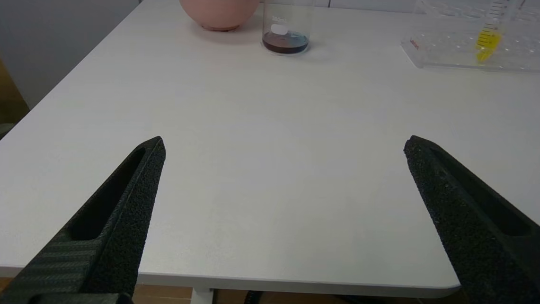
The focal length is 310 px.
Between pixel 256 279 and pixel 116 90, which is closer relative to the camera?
pixel 256 279

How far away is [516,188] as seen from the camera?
11.60 inches

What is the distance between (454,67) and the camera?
46.9 cm

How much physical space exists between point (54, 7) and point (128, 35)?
341 millimetres

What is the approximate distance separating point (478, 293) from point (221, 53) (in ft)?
1.465

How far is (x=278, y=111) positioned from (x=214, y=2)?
0.733 ft

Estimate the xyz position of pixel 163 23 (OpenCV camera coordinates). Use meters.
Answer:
(-0.187, -0.226, 0.535)

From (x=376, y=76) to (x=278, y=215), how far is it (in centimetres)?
28.1

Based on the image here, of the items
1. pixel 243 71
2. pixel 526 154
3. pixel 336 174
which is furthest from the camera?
pixel 243 71

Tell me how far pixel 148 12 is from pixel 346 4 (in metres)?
0.399

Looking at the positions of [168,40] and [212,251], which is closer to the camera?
[212,251]

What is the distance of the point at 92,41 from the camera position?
0.733 meters

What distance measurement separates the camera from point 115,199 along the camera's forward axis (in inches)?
3.48

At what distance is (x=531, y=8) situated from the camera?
64.0cm

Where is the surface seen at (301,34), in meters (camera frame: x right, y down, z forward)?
(0.046, -0.173, 0.452)

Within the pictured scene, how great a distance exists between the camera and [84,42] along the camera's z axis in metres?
0.736

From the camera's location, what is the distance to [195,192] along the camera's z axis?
26.8 centimetres

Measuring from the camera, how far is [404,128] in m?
0.353

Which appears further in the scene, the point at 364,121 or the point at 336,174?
the point at 364,121

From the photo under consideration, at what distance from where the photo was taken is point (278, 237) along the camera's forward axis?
0.240 m

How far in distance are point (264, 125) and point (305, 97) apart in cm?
7.9

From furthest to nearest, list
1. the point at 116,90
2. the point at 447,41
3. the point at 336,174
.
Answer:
the point at 447,41
the point at 116,90
the point at 336,174

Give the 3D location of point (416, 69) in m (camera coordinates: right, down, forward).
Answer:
(0.217, -0.121, 0.455)
